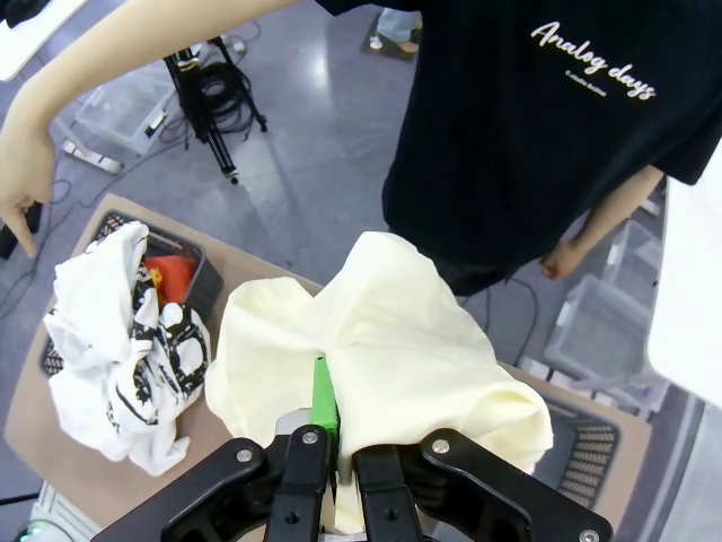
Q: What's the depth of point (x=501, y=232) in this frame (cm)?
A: Around 62 centimeters.
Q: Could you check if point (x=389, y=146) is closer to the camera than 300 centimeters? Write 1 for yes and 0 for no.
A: 1
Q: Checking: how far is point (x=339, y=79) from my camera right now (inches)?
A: Point (x=339, y=79) sits about 74 inches away.
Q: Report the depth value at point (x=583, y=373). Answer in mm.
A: Roughly 1404 millimeters.
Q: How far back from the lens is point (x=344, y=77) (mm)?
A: Around 1889 millimeters.
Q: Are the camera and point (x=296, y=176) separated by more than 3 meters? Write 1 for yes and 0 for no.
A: 0
